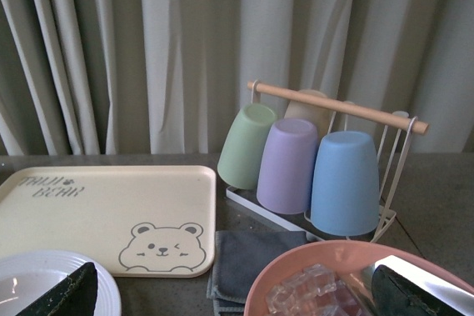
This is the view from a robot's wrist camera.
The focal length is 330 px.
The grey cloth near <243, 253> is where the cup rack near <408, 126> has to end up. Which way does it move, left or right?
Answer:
left
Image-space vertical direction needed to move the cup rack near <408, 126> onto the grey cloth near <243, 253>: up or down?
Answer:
down
